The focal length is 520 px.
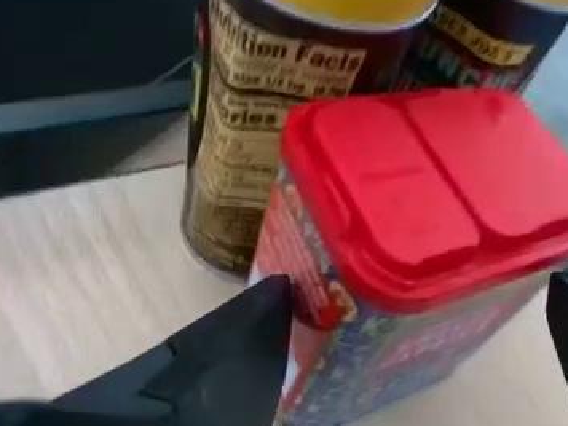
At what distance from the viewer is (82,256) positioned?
0.162 m

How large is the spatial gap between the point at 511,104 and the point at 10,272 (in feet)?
0.454

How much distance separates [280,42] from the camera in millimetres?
100

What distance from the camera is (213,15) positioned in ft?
0.357

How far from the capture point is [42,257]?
0.160m

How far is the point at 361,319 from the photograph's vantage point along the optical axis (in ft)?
0.289

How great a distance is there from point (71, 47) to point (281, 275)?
218 millimetres

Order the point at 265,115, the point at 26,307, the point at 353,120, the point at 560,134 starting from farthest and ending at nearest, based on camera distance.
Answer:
the point at 560,134
the point at 26,307
the point at 265,115
the point at 353,120

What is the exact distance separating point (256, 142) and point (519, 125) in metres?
0.059

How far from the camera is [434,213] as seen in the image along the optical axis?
0.280ft

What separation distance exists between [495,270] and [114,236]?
0.396ft

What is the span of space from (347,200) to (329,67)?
3.2 centimetres

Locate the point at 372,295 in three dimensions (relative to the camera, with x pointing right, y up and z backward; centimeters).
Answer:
(1.4, -1.3, -8.1)

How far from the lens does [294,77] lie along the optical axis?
0.106 meters

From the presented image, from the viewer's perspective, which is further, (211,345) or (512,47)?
(512,47)

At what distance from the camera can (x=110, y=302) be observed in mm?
155

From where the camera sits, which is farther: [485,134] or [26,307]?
[26,307]

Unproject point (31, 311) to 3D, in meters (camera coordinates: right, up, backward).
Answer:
(-0.066, -0.026, -0.149)

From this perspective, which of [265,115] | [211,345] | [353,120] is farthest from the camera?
[265,115]

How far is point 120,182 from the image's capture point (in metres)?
0.181

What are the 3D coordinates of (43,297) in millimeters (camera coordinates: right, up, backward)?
(-64, -23, -152)

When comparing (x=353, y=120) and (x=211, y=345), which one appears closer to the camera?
(x=211, y=345)

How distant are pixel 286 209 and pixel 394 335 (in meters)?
0.032
